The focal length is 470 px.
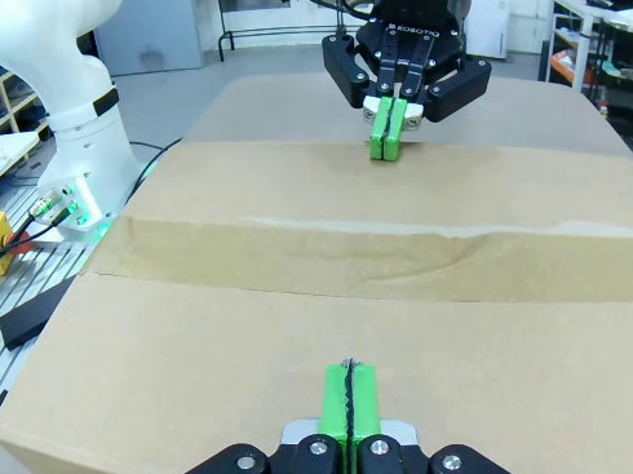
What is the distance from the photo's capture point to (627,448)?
0.433 ft

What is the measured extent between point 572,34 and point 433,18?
9.767ft

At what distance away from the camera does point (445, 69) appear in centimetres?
31.6

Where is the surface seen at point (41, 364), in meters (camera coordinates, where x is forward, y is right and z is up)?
(0.182, -0.126, -0.057)

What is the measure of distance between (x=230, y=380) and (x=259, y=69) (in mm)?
3610

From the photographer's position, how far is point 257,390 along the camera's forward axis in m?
0.172

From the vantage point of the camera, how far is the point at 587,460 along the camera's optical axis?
0.435 feet

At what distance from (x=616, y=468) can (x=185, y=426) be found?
0.160m

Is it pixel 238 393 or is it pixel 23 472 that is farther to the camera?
pixel 23 472

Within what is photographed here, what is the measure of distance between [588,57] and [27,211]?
2892mm

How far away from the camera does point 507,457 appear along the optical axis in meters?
0.140

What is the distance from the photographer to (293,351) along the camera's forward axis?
0.187m

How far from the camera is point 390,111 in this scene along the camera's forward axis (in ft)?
0.958

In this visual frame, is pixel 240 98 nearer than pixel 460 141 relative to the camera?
No

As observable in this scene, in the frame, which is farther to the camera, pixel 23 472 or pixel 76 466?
pixel 23 472

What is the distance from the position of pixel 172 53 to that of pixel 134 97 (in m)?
0.617

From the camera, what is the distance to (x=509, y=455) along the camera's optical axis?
0.460ft

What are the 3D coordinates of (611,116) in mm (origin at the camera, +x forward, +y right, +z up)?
(2313, 1735, 733)

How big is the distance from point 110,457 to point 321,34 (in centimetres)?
412.8

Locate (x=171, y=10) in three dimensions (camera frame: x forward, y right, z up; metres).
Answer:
(3.416, -1.196, 1.871)

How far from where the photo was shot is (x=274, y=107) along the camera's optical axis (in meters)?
0.644

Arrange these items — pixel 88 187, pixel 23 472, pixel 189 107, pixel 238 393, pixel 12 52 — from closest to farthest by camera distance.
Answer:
pixel 238 393, pixel 23 472, pixel 12 52, pixel 88 187, pixel 189 107

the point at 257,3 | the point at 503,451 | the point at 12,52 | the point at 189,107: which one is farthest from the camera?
the point at 257,3
